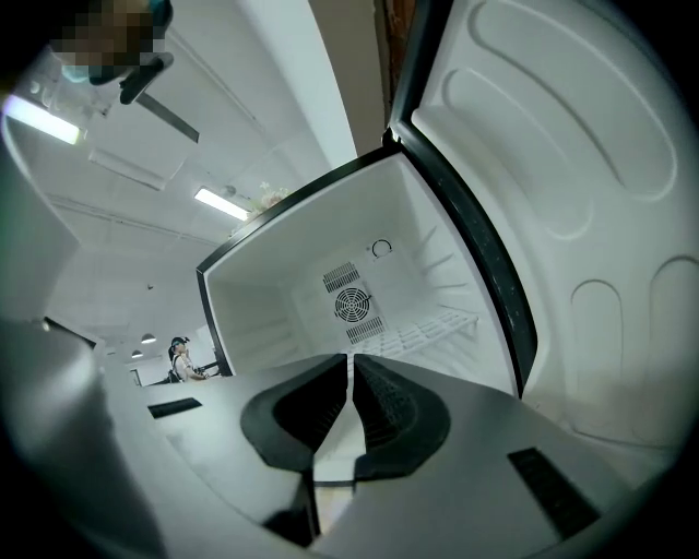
Operator: gripper aperture needed for the fan grille near [353, 301], in millimeters?
Robot: 78 millimeters
